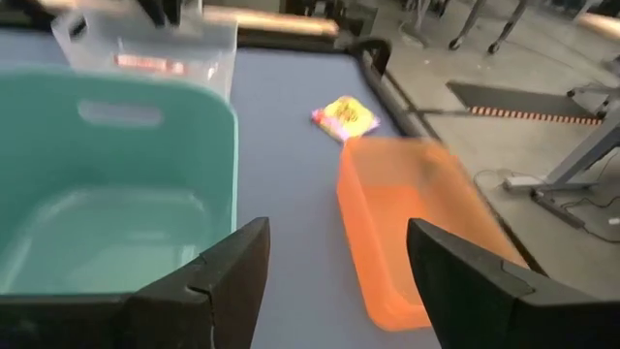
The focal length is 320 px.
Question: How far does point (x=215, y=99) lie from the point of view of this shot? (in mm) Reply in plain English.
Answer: The range from the camera to point (x=215, y=99) is 248 millimetres.

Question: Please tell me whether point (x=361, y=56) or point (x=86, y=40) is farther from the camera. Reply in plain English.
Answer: Looking at point (x=361, y=56) and point (x=86, y=40), the one further back is point (x=361, y=56).

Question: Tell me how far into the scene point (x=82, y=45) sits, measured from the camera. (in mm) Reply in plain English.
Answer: Looking through the camera, point (x=82, y=45) is about 388 millimetres away.

